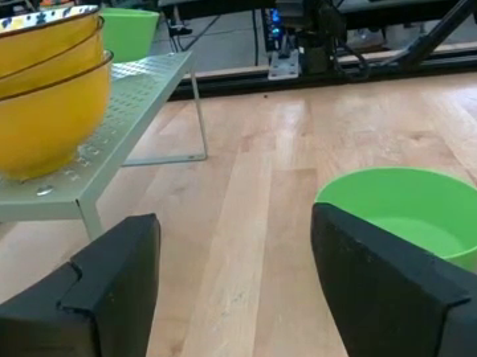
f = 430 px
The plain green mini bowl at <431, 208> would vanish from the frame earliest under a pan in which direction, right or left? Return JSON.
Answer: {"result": "left"}
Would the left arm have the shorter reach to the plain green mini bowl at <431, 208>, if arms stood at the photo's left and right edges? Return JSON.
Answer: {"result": "no"}
